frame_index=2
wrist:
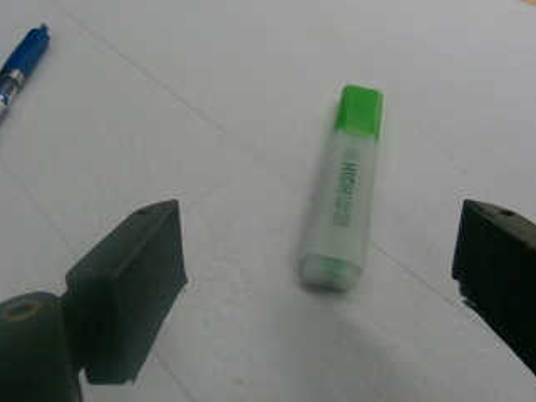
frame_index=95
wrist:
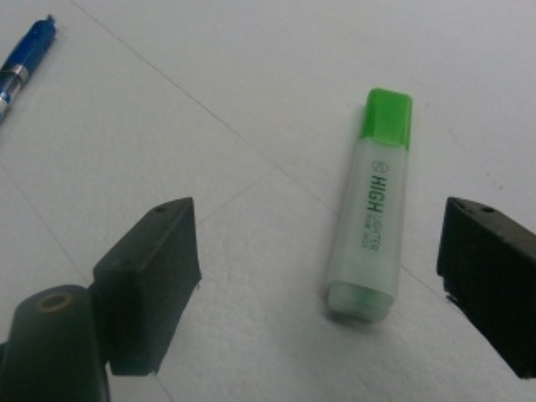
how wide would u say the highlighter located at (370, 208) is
1.0 inches.

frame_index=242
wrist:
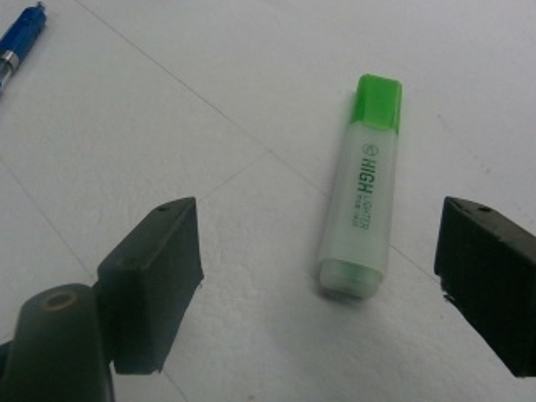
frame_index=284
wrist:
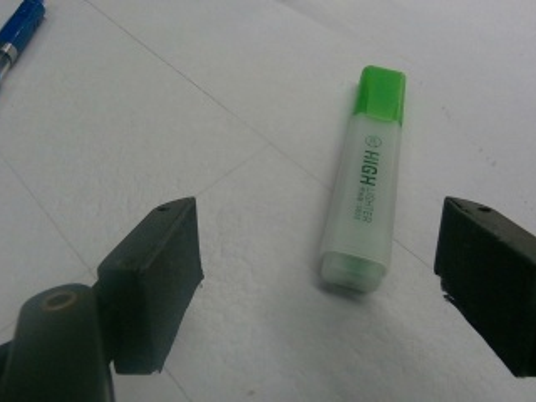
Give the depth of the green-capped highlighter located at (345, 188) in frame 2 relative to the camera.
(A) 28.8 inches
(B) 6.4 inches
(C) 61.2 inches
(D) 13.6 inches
B

